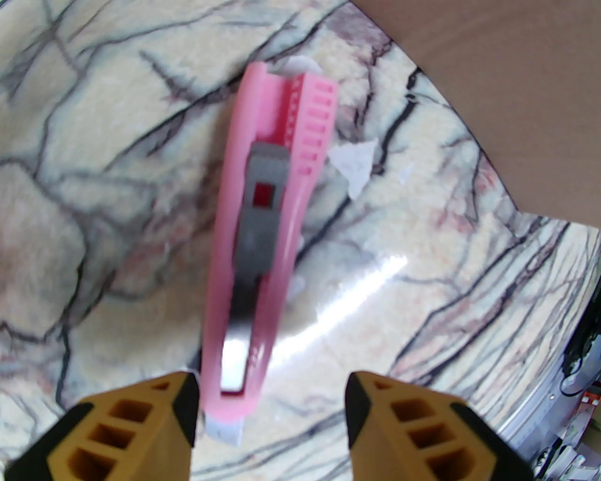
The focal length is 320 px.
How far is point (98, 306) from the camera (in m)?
0.108
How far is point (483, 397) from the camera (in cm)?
16.3
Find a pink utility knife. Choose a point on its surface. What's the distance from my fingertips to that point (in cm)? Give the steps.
Where the fingertips would meet: at (256, 375), depth ≈ 9.2 cm
Pink utility knife: at (282, 119), depth ≈ 10.1 cm
Forward = object depth − fingertip depth = 10.1 − 9.2 = 0.9 cm
Right of the fingertips ≈ 0.9 cm
Down from the fingertips ≈ -8.3 cm
Straight-line distance = √(forward² + right² + down²) = √(0.9² + 0.9² + (-8.3)²) = 8.4 cm
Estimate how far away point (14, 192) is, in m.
0.094
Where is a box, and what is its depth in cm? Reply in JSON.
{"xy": [518, 117], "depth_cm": 9.0}
